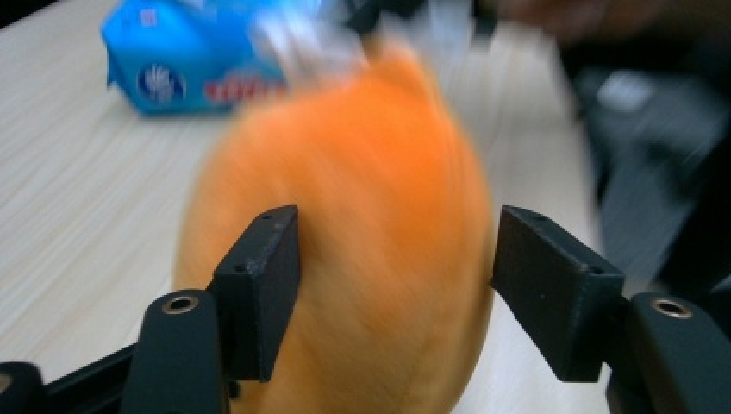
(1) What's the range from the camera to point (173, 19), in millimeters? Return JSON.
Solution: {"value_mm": 262}
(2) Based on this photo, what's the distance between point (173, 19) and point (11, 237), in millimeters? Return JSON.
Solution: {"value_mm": 174}
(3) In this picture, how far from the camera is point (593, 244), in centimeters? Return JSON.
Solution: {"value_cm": 21.6}
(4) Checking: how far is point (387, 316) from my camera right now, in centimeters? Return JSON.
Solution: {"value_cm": 8.3}
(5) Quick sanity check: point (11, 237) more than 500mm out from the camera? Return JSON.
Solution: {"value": false}
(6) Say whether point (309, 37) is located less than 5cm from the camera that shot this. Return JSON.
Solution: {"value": false}
